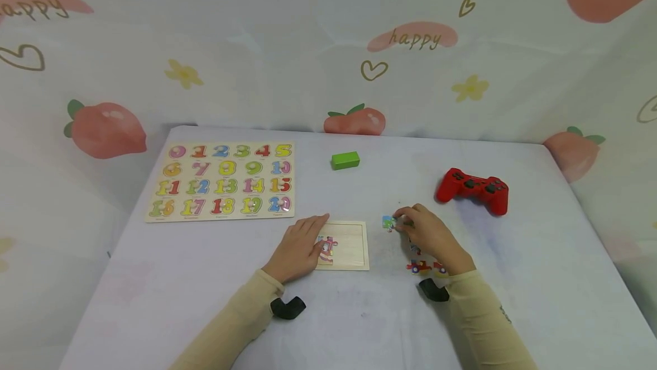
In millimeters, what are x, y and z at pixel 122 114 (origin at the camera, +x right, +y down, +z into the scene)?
(-463, -176, 583)

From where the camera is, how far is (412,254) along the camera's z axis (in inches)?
20.64

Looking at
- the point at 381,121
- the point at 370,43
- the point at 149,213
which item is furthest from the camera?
the point at 381,121

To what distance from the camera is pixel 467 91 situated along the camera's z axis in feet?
1.870

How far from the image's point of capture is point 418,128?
0.684 metres

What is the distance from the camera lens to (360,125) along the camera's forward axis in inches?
25.56

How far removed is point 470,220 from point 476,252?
0.258 ft

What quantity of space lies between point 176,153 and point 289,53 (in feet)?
1.180

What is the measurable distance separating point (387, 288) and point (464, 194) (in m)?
0.287

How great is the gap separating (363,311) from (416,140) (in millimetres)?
488

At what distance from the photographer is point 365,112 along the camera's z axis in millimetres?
609

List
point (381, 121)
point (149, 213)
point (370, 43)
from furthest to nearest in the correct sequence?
point (381, 121)
point (149, 213)
point (370, 43)

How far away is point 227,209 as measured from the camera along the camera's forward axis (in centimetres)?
54.4

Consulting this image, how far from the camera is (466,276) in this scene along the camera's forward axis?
41.3cm

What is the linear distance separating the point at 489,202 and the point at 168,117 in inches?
30.30

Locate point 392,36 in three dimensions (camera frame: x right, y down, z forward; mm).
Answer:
(108, -279, 435)

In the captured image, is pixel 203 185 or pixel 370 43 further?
pixel 203 185

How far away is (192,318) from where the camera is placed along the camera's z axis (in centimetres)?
45.4

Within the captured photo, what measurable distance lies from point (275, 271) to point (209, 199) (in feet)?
0.765

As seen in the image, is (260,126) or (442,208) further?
(260,126)

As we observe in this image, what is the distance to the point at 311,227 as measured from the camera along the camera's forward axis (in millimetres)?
501

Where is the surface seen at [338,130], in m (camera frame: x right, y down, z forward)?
(0.026, -0.156, 0.668)

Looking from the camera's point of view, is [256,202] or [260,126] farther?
[260,126]
